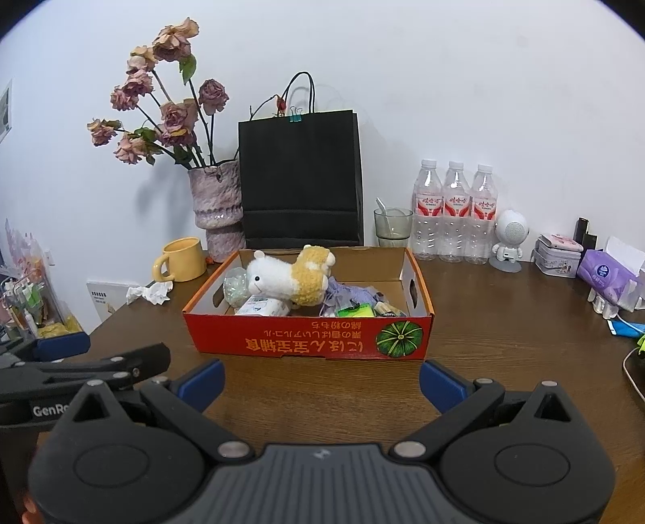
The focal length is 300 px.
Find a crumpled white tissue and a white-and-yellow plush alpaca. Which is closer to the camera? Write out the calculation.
Crumpled white tissue: at (151, 290), depth ≈ 56.6 cm
White-and-yellow plush alpaca: at (290, 276), depth ≈ 41.9 cm
Depths: 41.9 < 56.6
Answer: white-and-yellow plush alpaca
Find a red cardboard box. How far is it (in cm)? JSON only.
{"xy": [306, 342], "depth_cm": 37.5}
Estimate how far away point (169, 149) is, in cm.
57.7
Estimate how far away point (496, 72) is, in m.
0.441
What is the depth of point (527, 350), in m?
0.363
